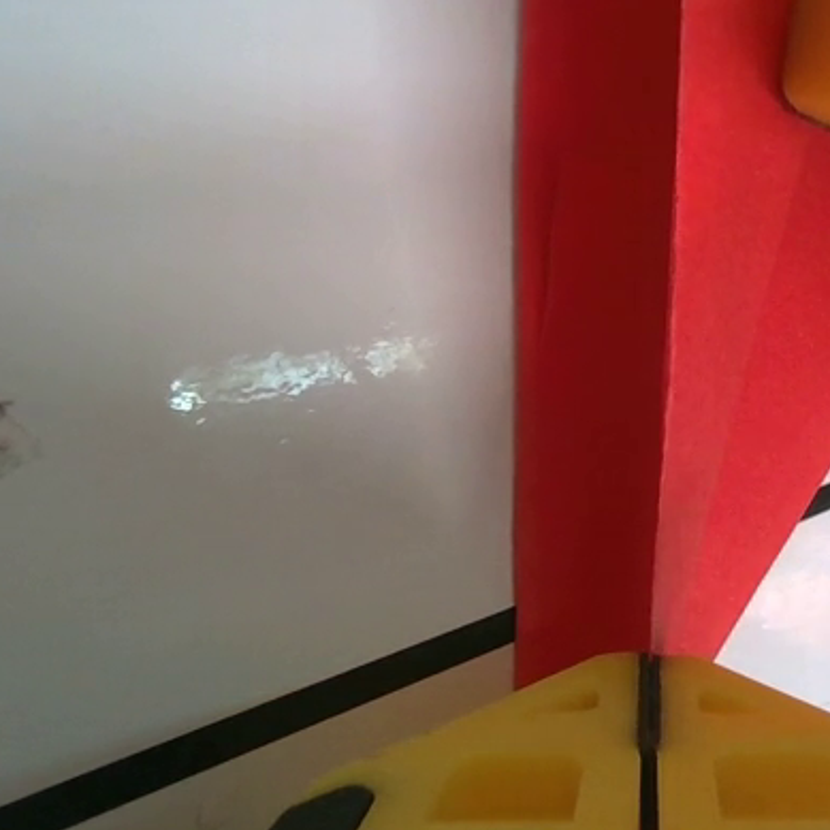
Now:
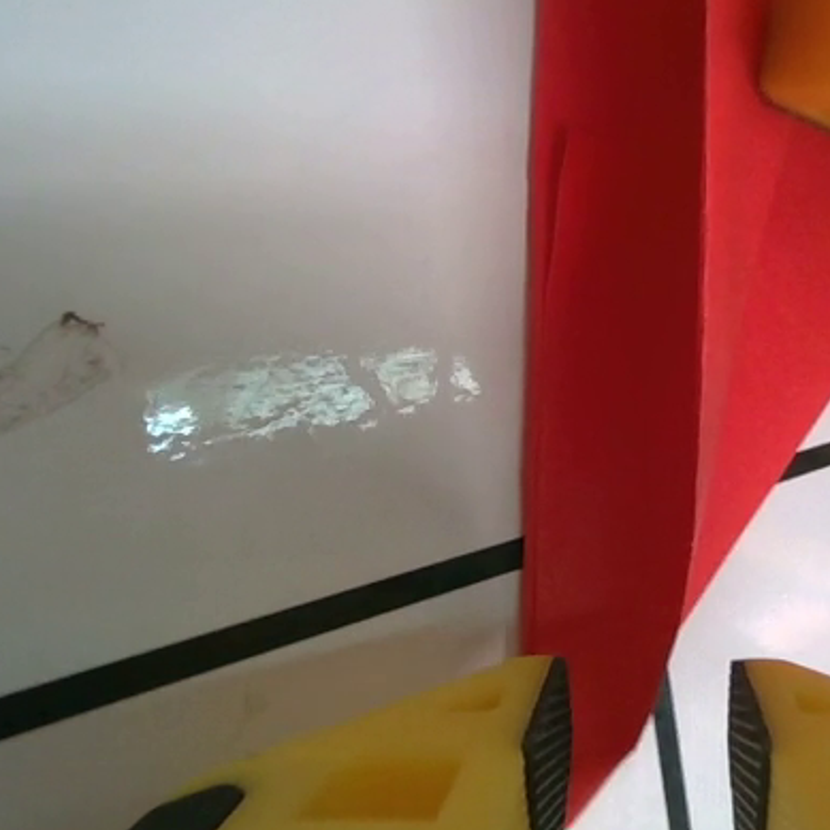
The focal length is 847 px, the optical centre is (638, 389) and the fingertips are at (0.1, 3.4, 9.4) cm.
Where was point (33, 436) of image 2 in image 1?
out of view
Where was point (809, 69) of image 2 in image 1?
out of view
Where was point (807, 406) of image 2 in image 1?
[829, 437]
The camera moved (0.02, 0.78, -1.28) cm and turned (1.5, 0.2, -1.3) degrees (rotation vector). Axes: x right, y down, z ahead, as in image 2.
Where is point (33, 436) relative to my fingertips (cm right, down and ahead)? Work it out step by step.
In image 1: out of view, so can't triangulate
Estimated depth: about 7.7 cm
Right of the camera = (x - centre x) * depth / focal length = (33 - 638) * 7.7 / 847 = -5.5 cm
Down from the camera = (y - centre y) * depth / focal length = (436 - 389) * 7.7 / 847 = 0.4 cm
Offset = (right, down, depth) - fingertips = (-5.5, 0.4, 7.7) - (0.1, 3.4, 9.4) = (-5.6, -3.0, -1.7) cm
Would the fingertips close on that exact spot? no
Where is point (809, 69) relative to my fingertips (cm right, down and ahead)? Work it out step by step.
In image 1: out of view, so can't triangulate
Estimated depth: about 9.7 cm
Right of the camera = (x - centre x) * depth / focal length = (809 - 638) * 9.7 / 847 = 2.0 cm
Down from the camera = (y - centre y) * depth / focal length = (69 - 389) * 9.7 / 847 = -3.7 cm
Offset = (right, down, depth) - fingertips = (2.0, -3.7, 9.7) - (0.1, 3.4, 9.4) = (1.9, -7.1, 0.3) cm
Would the fingertips close on that exact spot? no
